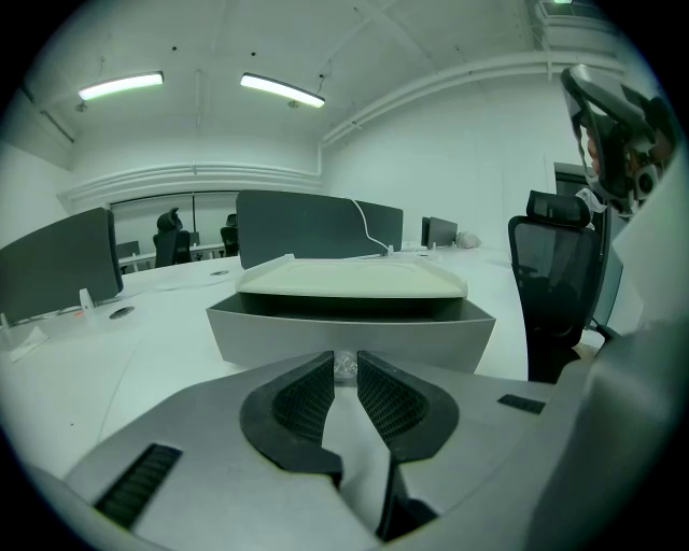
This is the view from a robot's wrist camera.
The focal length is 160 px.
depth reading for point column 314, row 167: 3.4 m
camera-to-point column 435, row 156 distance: 1.8 m
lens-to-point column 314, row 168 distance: 3.4 m
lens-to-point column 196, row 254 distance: 2.1 m
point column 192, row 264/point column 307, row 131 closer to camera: point column 192, row 264
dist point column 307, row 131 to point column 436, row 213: 3.3 m
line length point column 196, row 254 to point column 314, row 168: 3.1 m
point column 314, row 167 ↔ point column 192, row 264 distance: 3.7 m
